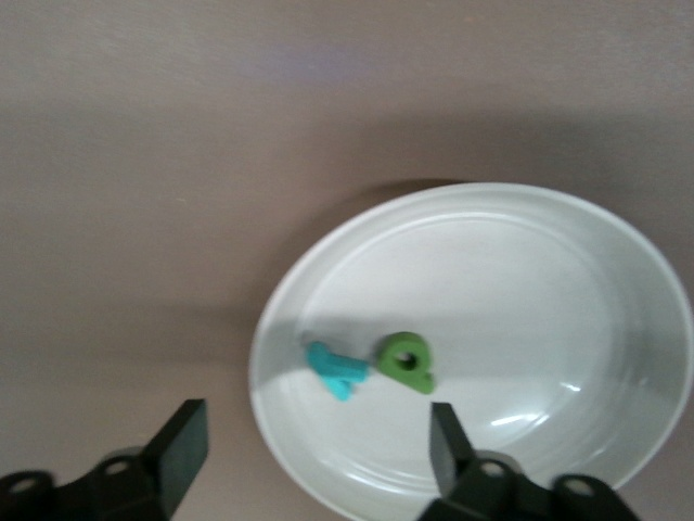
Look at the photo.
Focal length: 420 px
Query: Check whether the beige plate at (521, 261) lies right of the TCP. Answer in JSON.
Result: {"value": true}
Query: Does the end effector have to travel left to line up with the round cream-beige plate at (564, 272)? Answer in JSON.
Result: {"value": false}
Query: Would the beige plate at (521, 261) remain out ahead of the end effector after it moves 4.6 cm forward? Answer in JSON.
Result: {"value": false}
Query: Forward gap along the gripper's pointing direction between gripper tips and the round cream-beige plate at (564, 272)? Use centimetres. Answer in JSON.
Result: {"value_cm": 2.8}
